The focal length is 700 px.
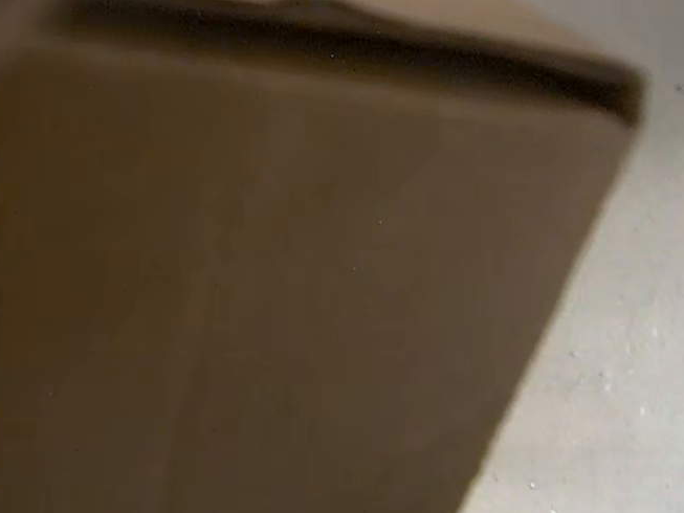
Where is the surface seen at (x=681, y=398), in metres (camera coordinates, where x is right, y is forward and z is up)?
(0.097, 0.249, -0.039)

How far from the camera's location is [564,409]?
0.910ft

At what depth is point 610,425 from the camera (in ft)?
0.872

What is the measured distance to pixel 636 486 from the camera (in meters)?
0.263

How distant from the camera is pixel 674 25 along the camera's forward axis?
0.774 ft

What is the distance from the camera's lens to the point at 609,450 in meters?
0.268

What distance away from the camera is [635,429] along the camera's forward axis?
0.854 feet

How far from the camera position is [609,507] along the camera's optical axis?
270 mm

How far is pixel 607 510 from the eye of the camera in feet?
0.887

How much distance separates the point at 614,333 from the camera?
26.1cm
